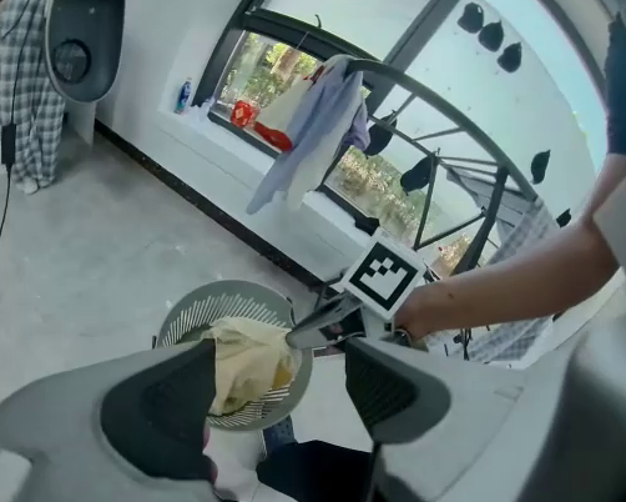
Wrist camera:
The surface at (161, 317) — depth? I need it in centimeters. The surface at (161, 317) appears at a camera distance of 49.5cm.
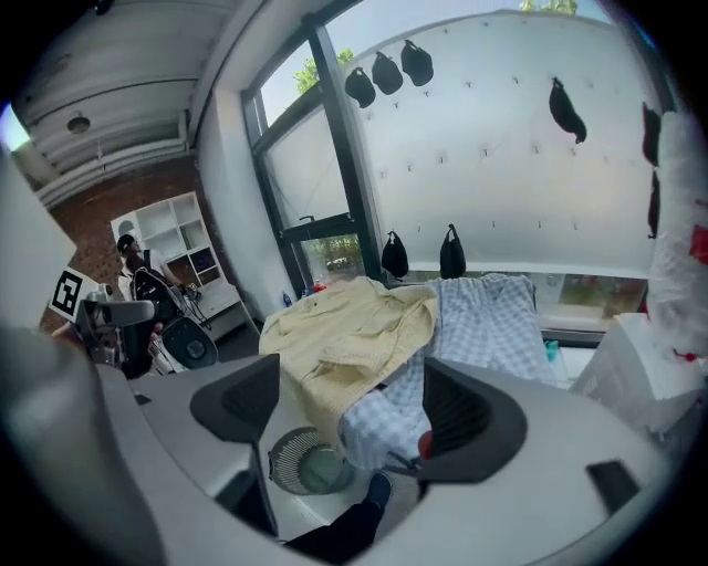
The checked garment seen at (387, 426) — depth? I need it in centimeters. The checked garment seen at (387, 426) appears at a camera distance of 17.0cm.
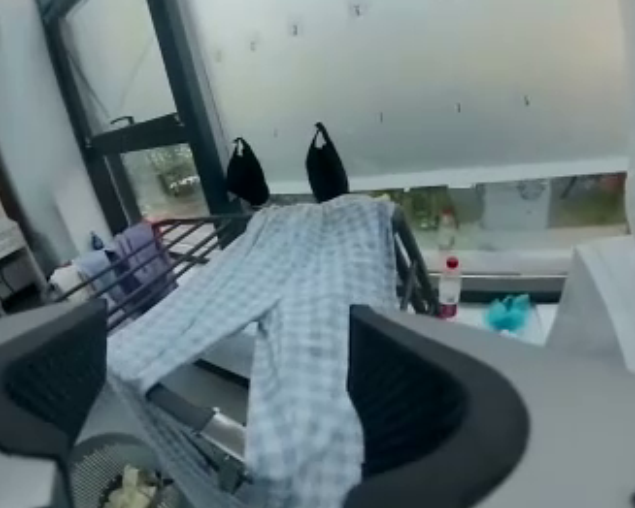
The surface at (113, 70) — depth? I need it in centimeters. The surface at (113, 70) appears at a camera distance of 92.5cm.
